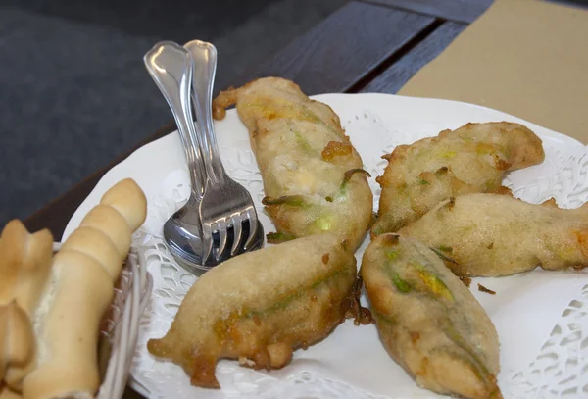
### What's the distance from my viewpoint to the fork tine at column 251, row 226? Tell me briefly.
Roughly 65.7cm from the viewpoint.

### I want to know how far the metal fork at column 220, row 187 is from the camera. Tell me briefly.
Looks like 68.0cm.

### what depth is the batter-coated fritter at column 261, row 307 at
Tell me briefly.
Close to 56.4cm.

